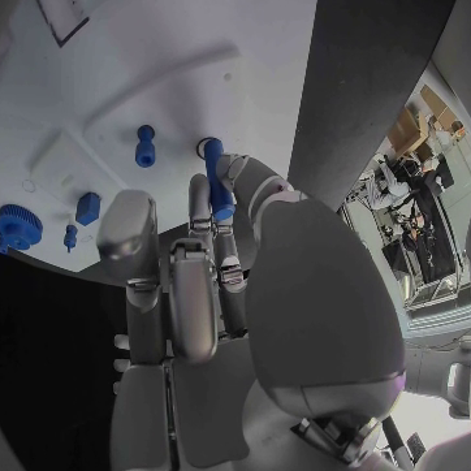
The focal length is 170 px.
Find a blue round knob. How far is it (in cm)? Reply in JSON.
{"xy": [146, 152], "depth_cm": 9.2}
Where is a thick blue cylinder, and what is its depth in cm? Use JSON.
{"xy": [211, 155], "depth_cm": 12.4}
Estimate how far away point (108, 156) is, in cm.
9.7
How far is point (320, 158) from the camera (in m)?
0.222
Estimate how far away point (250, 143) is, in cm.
15.2
